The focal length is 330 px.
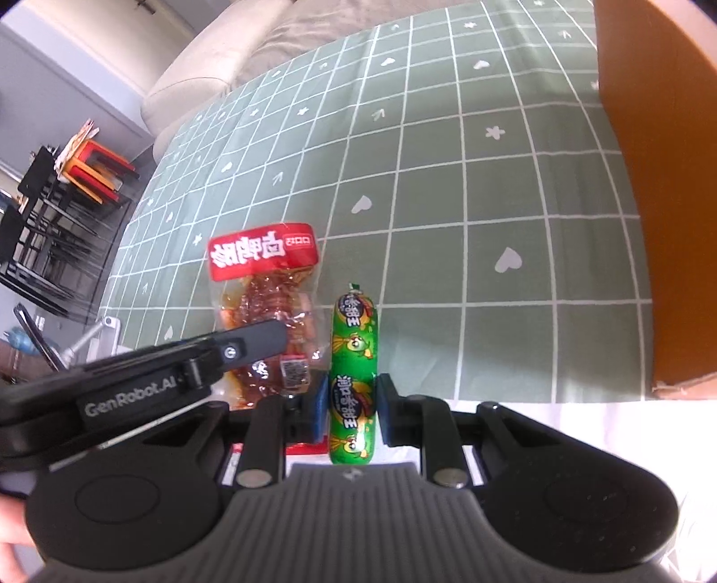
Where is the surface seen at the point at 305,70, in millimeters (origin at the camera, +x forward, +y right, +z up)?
(360, -63, 303)

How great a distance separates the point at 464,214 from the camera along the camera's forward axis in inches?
7.16

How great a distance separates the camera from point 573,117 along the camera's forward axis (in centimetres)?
16.5

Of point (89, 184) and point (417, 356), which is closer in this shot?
point (417, 356)

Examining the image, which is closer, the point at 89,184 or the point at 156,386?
the point at 156,386

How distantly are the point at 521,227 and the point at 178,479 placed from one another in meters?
0.182

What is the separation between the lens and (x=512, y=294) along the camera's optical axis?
6.04 inches

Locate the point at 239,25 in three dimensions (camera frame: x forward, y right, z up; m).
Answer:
(0.603, -0.293, 0.707)

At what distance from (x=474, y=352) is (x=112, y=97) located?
7.824 ft

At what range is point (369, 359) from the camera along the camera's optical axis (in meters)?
0.133

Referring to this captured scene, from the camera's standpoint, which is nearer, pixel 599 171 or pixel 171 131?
pixel 599 171

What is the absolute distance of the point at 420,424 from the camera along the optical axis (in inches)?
3.37

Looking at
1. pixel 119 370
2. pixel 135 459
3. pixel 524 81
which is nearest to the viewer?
pixel 135 459

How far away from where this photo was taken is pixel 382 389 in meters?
0.114

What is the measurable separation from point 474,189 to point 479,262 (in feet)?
0.163

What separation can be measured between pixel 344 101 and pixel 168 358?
28.8cm

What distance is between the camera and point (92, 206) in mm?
1965

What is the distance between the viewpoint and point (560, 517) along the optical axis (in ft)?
0.130

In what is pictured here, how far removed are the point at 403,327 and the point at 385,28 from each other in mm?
388

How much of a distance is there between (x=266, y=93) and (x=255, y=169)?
17.1cm

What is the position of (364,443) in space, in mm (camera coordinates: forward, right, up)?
(123, 4, -55)

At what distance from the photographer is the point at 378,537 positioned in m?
0.041

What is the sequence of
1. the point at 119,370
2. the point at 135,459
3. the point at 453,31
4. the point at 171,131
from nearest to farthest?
the point at 135,459
the point at 119,370
the point at 453,31
the point at 171,131
